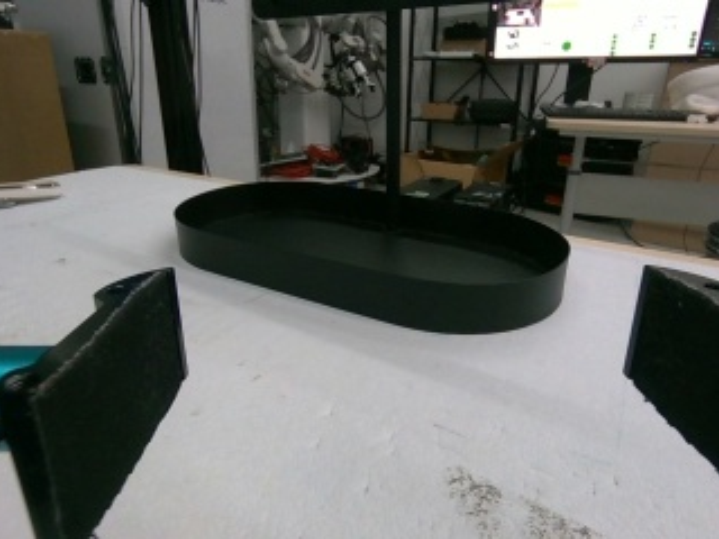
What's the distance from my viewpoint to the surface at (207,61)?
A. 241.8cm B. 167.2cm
A

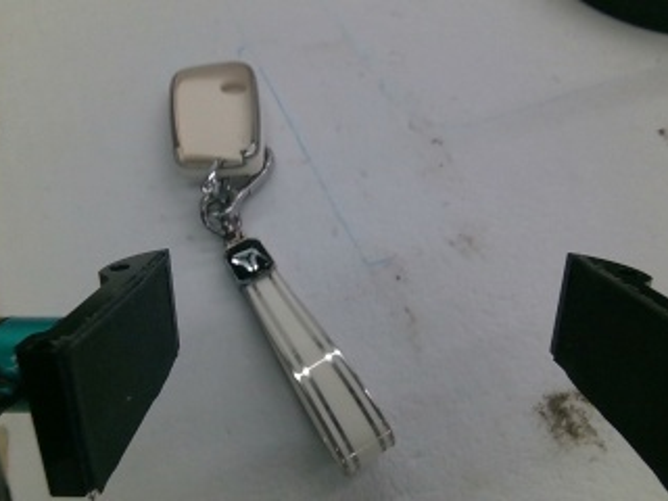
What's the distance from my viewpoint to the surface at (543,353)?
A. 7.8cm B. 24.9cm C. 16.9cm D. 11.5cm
C

